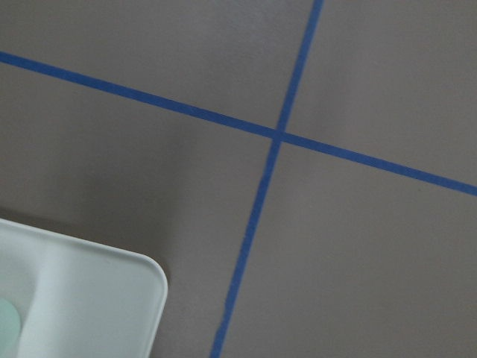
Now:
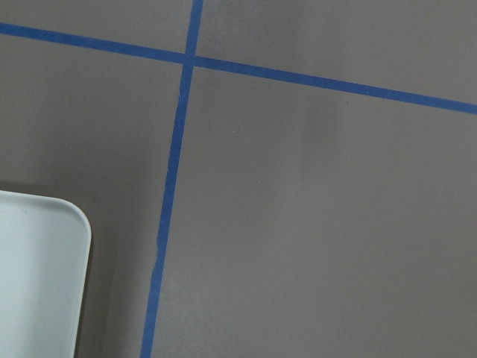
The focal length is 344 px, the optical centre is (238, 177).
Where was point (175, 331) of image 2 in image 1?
out of view
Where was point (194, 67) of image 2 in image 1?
[282, 142]
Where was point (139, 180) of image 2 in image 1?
[216, 242]
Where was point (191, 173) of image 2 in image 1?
[266, 242]
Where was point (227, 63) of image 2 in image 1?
[312, 143]
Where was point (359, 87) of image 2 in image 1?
[431, 179]
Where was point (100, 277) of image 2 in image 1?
[169, 330]
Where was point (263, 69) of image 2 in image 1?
[345, 152]
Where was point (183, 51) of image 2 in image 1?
[274, 127]
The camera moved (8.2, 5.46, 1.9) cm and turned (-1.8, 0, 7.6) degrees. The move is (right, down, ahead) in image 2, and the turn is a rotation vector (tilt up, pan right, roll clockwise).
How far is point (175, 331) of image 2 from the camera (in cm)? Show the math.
Match in image 1: out of view, so can't triangulate
Depth ≈ 33.6 cm
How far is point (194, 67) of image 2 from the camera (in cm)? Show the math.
Match in image 1: (282, 142)
Lens distortion: small
Without the rotation = (282, 142) rotated by (1.8, 0, -7.6) degrees = (276, 126)
Parallax in x = 276 − 194 = 82 px
Pixels from centre = 276 − 238 = 38 px
Depth = (focal length × move right − pixels from centre × move ahead) / parallax = (344 × 8.2 − 38 × 1.9) / 82 = (2820.8 − 72.2) / 82 = 2748.6 / 82 = 33.5 cm
